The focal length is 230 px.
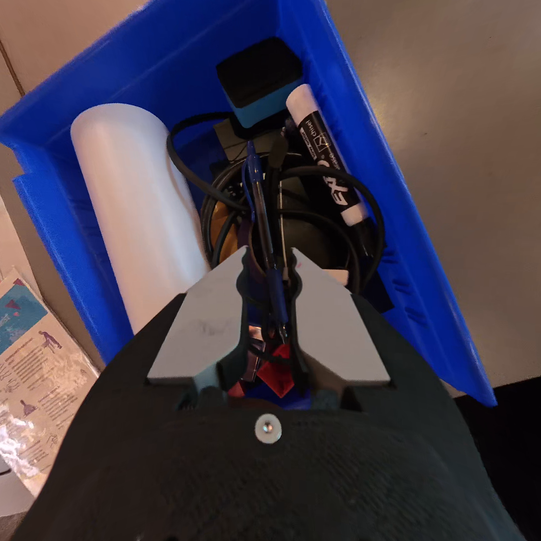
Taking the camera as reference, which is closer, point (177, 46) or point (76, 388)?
point (177, 46)

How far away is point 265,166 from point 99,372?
1.014ft

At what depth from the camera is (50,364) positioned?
0.941ft

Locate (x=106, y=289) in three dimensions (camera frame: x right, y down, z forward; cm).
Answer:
(-12.6, 1.5, 17.4)

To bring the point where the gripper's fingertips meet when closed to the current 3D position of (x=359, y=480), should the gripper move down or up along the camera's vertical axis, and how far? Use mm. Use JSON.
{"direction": "down", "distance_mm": 55}

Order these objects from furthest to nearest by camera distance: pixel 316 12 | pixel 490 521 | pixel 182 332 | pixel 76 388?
pixel 76 388
pixel 316 12
pixel 182 332
pixel 490 521

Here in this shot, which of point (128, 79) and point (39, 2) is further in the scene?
point (39, 2)

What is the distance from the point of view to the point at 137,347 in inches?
2.83

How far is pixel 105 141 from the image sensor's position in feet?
0.499

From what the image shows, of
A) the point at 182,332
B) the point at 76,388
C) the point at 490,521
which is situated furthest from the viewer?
the point at 76,388

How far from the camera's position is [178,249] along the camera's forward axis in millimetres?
155

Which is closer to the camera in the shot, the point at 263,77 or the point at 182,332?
the point at 182,332

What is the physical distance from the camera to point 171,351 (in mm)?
71

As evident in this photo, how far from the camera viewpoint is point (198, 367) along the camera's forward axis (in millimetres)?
66

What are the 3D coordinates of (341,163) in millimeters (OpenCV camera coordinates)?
(45, -68, 145)

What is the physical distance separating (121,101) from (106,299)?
0.146 meters

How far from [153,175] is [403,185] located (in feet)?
0.517

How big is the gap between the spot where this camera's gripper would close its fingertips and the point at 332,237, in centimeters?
6.0

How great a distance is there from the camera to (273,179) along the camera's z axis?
140 millimetres

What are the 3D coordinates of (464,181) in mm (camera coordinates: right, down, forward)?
(173, -80, 203)

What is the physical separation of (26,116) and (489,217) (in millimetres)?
363

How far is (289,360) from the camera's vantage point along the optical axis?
71 mm

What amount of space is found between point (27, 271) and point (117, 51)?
0.914 feet

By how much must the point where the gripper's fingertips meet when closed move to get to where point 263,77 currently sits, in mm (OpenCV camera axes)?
(-4, -118, 4)

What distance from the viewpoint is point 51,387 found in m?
0.291

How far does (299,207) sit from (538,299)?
23.3cm

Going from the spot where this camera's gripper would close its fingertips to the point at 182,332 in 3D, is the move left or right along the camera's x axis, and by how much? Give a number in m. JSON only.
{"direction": "left", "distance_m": 0.030}
